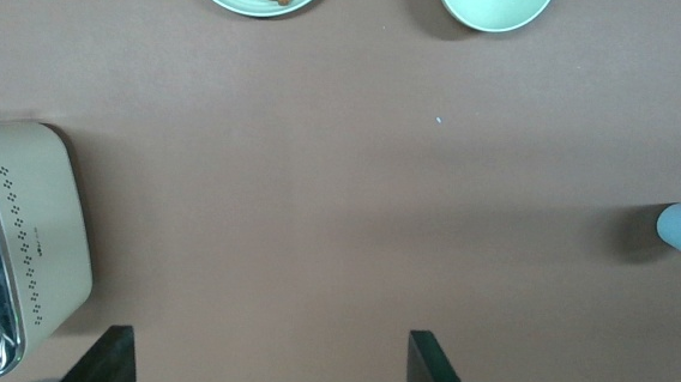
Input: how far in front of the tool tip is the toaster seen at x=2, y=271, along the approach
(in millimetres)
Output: Looking down the gripper's axis, the fingertips are behind the toaster seen at x=2, y=271 by 271 mm.
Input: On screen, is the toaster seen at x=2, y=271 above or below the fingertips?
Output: The toaster seen at x=2, y=271 appears above the fingertips in the 2D image.
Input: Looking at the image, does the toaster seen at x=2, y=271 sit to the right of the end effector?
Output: no
